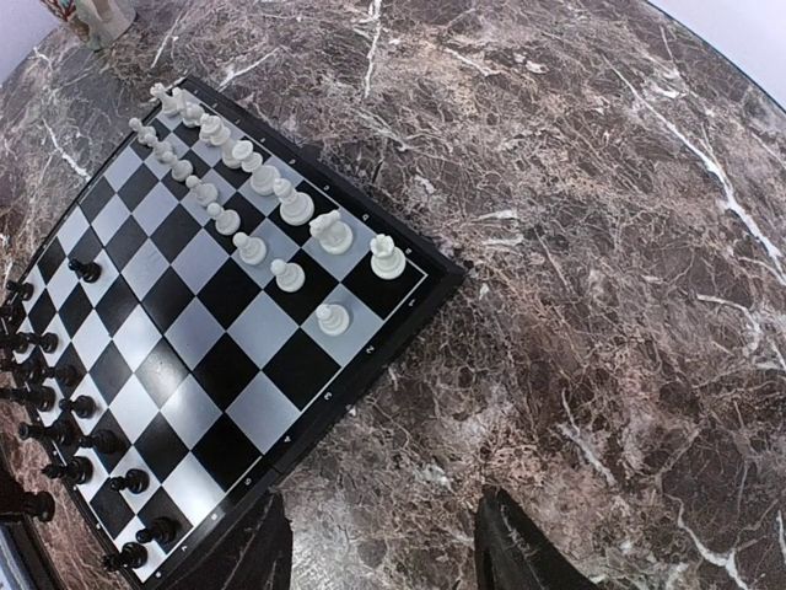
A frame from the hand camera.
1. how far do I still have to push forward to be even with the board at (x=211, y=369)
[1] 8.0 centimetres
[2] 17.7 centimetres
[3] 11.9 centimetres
[3]
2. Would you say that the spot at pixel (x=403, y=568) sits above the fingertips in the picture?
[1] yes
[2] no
[2]
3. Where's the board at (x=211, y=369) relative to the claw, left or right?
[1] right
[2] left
[2]
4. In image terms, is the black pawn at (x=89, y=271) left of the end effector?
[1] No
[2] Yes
[2]
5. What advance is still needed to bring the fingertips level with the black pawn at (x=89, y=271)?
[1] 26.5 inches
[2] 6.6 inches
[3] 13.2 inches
[2]
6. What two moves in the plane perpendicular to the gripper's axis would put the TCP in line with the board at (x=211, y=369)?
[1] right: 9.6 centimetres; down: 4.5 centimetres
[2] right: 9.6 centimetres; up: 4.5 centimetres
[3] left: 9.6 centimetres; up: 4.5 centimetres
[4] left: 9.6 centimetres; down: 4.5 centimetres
[4]
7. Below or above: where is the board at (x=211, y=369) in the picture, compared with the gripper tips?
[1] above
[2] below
[1]
